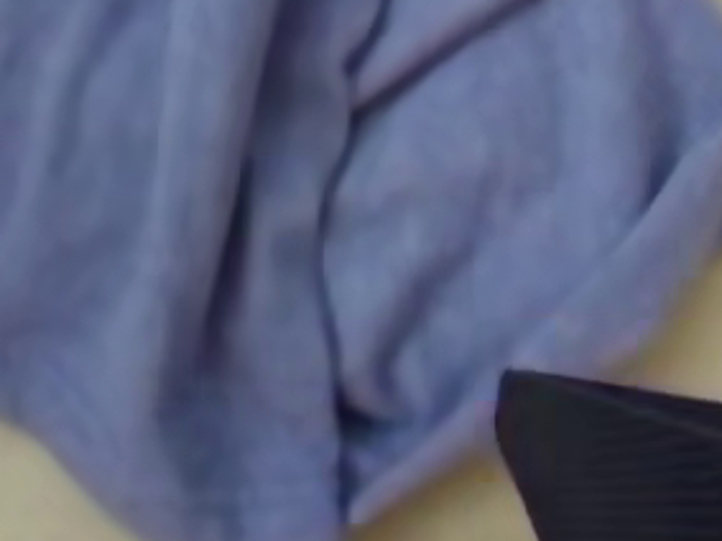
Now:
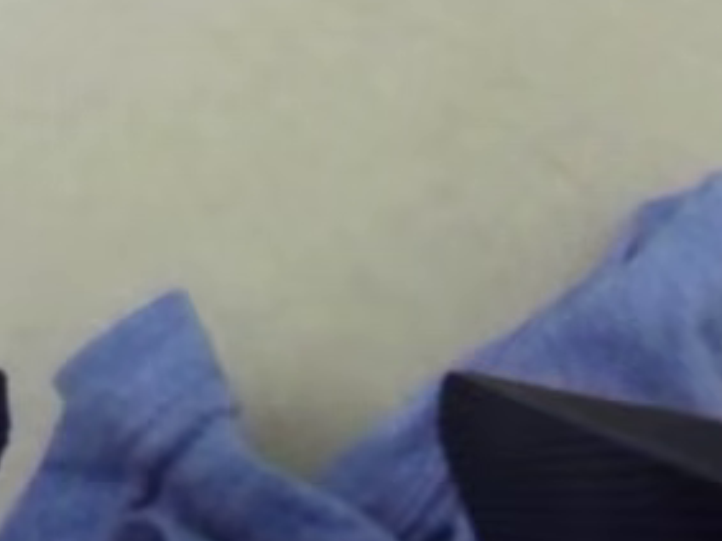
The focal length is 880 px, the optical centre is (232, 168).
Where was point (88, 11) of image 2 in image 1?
out of view
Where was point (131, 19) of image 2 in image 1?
out of view
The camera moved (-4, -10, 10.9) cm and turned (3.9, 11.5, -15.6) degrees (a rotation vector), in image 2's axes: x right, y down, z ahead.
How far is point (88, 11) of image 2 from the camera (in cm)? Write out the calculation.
In image 1: out of view, so can't triangulate
Depth by eye ≈ 20.6 cm
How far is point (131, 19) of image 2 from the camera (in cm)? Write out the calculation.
In image 1: out of view, so can't triangulate
Depth by eye ≈ 20.7 cm
